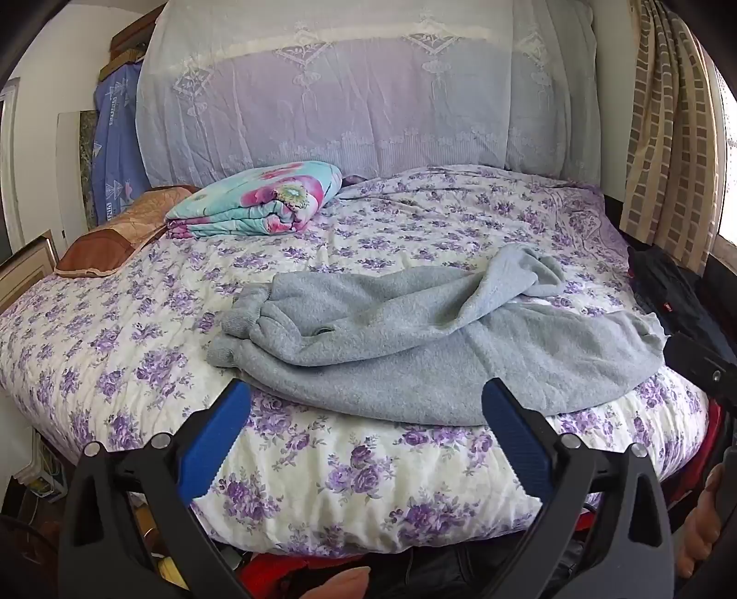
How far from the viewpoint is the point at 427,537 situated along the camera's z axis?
0.525ft

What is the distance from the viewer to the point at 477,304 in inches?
12.05

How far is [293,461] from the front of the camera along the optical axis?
206 millimetres

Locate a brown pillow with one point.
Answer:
[120, 240]

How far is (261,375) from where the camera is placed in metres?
0.24

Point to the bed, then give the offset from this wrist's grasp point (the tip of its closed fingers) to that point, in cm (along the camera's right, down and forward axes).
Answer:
[138,323], offset (-34.1, -0.5, 19.5)

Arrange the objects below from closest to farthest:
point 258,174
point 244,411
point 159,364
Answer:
1. point 244,411
2. point 159,364
3. point 258,174

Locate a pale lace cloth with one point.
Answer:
(346, 92)

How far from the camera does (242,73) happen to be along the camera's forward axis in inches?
27.54

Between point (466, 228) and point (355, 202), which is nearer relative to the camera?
point (466, 228)

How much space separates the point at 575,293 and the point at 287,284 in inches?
19.89

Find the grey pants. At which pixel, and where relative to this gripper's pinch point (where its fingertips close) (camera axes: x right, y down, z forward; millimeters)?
[415, 341], offset (49, 3, 145)

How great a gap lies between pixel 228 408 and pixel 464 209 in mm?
851

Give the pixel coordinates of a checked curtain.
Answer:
(668, 129)

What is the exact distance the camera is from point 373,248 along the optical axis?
0.59 m

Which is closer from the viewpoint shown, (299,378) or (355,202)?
(299,378)

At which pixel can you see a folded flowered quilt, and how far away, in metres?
[258, 203], 0.619 metres

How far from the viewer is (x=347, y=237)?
0.63m

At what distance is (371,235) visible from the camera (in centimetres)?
64.1

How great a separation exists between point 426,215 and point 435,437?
0.68 metres

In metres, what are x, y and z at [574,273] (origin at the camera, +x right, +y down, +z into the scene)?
(0.464, -0.066, 0.507)

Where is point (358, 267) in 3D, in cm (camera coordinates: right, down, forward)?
(-1.4, -6.3, 50.8)

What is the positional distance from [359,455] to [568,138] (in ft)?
3.85
